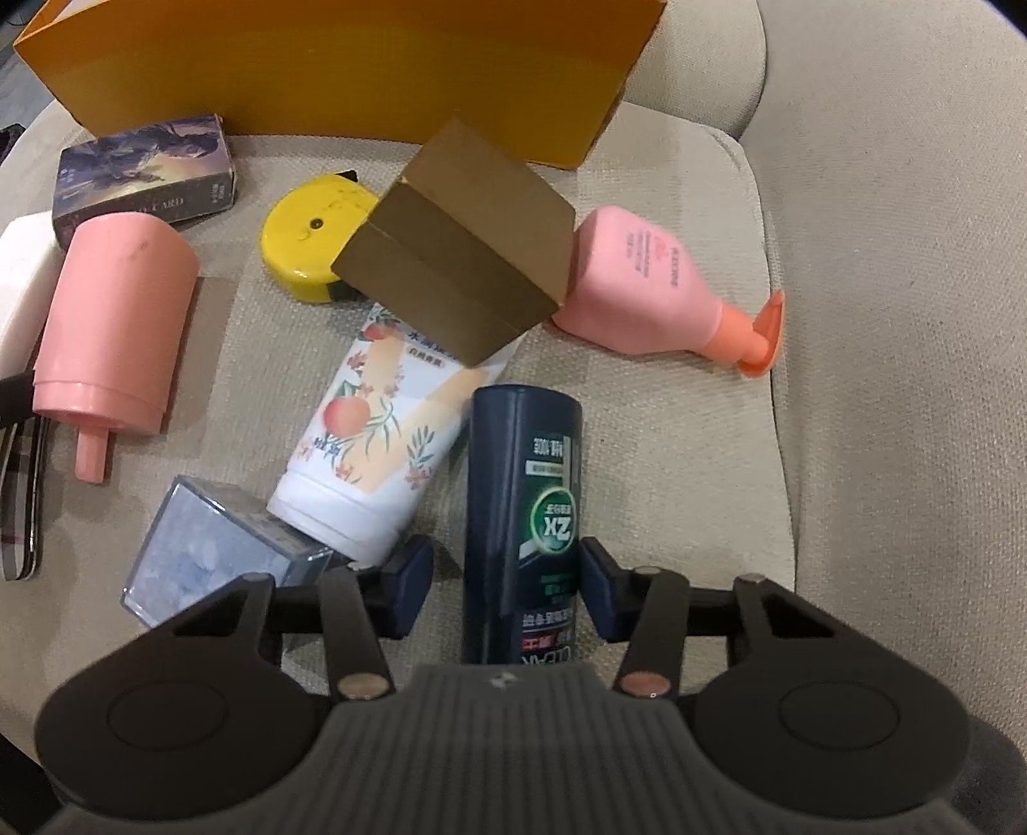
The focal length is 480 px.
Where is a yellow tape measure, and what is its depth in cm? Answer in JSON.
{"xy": [314, 237], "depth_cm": 15.7}
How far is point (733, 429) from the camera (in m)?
0.20
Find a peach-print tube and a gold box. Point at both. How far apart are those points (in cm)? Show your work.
Peach-print tube: at (379, 443), depth ≈ 14.2 cm
Gold box: at (456, 257), depth ≈ 12.2 cm
Offset in the image plane ≈ 5.6 cm
Depth offset = 14.2 - 12.2 = 2.0 cm
Distance = √(offset in the image plane² + depth offset²) = √(5.6² + 2.0²) = 5.9 cm
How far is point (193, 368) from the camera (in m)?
0.16
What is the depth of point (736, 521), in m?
0.19
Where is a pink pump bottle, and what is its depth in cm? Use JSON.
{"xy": [647, 289], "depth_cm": 15.4}
